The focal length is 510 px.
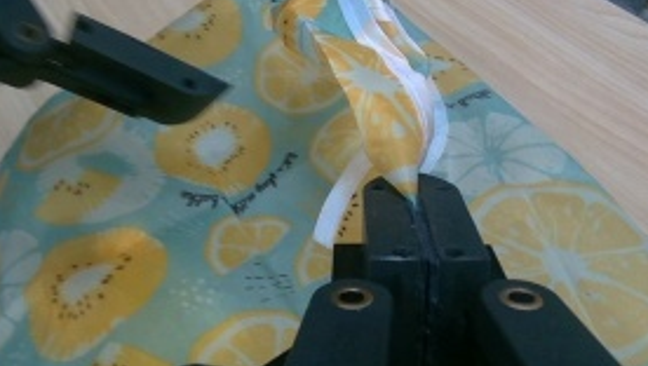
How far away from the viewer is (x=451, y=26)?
1.306 ft

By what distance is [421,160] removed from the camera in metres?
0.116

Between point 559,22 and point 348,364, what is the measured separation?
41.1 centimetres

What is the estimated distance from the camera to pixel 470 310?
0.077 metres

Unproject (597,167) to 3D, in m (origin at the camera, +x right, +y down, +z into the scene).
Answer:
(0.172, -0.010, 0.307)

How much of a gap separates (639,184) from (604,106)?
6.6 centimetres

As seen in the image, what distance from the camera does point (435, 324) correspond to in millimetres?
79

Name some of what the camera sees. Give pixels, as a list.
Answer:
- cloth [219, 158]

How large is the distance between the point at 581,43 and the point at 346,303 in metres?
0.381

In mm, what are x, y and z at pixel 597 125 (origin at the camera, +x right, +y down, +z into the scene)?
(183, -39, 327)

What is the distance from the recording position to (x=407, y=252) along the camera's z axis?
8.1cm

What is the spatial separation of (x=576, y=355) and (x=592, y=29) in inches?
15.81

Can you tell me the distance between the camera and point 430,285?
3.15 inches

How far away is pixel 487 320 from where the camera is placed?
0.219 feet

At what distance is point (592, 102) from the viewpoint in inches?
13.39
